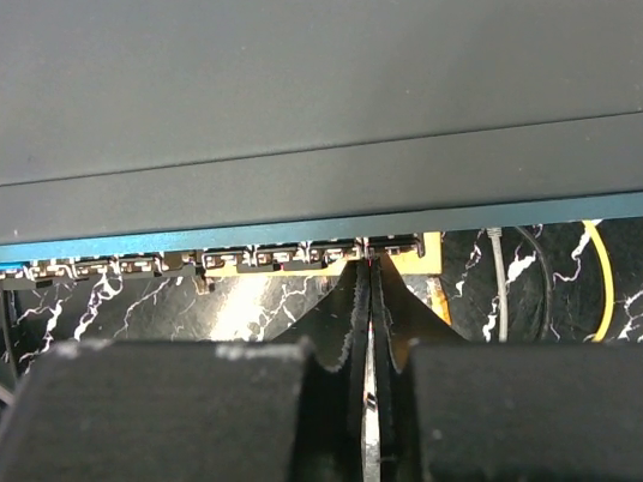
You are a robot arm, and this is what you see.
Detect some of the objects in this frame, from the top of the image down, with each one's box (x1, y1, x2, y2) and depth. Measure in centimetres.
- yellow cable: [583, 221, 615, 342]; 39.4 cm
- black cable: [513, 227, 553, 341]; 40.1 cm
- gray cable: [487, 228, 509, 342]; 40.4 cm
- black cable: [1, 290, 20, 379]; 49.4 cm

